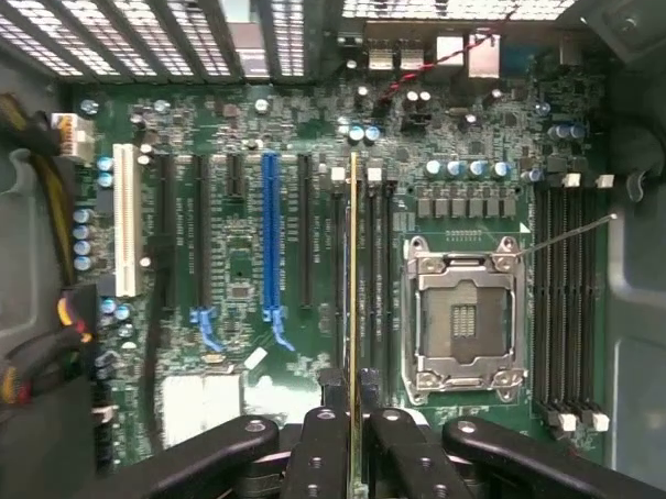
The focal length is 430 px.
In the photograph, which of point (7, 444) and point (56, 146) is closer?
point (7, 444)

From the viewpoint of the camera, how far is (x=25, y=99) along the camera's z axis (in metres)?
0.219

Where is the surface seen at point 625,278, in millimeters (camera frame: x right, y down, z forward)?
(178, 18, 264)

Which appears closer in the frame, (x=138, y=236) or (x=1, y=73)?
(x=1, y=73)

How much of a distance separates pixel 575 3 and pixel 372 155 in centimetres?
12.4

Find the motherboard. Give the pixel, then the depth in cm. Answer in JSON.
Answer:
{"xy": [226, 300], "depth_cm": 25.9}

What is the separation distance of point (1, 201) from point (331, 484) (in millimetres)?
212

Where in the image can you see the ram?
(353, 300)

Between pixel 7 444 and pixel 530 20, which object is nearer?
pixel 7 444

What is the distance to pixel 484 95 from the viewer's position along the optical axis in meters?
0.265

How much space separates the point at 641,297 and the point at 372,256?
0.156 meters

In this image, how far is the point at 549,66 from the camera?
0.844 feet

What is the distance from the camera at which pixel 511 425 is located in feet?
0.891

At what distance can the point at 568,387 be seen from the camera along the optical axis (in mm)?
269

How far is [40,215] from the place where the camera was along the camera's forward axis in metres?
0.231

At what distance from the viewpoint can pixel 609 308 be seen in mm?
272

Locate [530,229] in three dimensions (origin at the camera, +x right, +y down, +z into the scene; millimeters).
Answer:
(122, -13, 269)

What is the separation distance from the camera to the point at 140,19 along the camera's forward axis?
179mm

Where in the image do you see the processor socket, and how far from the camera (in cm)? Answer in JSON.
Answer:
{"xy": [462, 311], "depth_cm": 26.5}

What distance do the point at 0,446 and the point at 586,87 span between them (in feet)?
1.161
